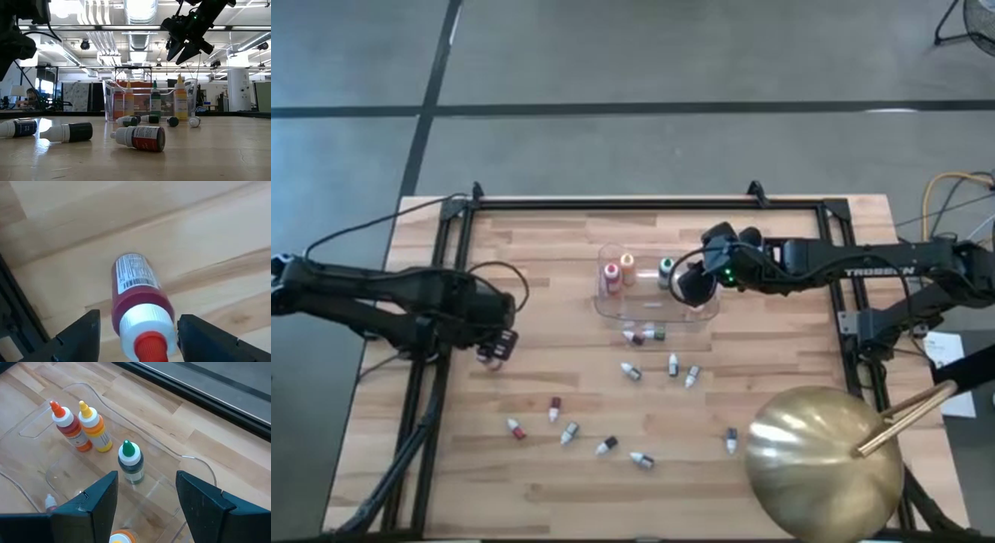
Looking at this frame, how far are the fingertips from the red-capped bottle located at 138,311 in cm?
1.3 centimeters
